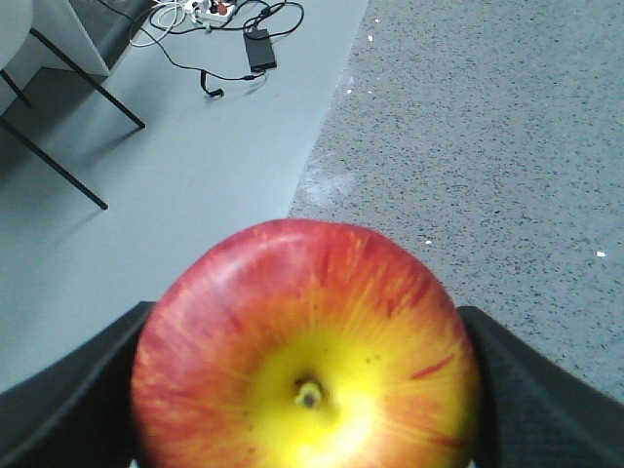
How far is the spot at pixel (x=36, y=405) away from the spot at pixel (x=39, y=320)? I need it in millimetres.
About 1513 mm
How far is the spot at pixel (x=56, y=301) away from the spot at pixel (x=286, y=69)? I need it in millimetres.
About 1107 mm
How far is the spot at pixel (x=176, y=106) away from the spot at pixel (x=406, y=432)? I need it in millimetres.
About 1817 mm
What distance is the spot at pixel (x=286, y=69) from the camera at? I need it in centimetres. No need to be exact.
About 182 cm
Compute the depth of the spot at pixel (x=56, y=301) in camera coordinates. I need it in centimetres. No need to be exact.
About 140 cm
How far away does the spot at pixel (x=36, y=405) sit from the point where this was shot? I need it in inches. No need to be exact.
About 3 in
